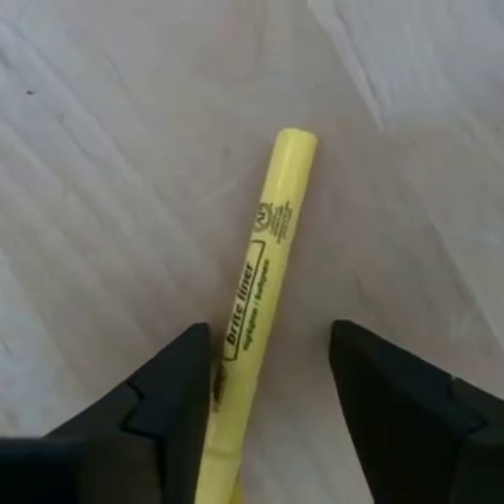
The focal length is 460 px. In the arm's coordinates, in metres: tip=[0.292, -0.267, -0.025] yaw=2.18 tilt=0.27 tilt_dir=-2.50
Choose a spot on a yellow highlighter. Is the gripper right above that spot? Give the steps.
Yellow highlighter: pixel (258, 252)
Going straight down, the gripper lands at: (269, 335)
Gap right in the image ≈ -0.003 m
Gap up in the image ≈ 0.022 m
Image right, in the arm's axes = (cos(yaw), sin(yaw)) = (cos(2.18), sin(2.18)) = (-0.572, 0.820)
Image up, in the arm's axes = (-sin(yaw), cos(yaw)) = (-0.820, -0.572)
Move = gap right * image right + gap up * image up = -0.003 * (-0.572, 0.820) + 0.022 * (-0.820, -0.572) = (-0.016, -0.015) m
Goal = tip + move = (0.292, -0.267) + (-0.016, -0.015) = (0.276, -0.282) m
Length of the move = sqrt((-0.016)^2 + (-0.015)^2) = 0.022 m
Lined up (within 0.02 m)? 0.022 >= 0.02, so no
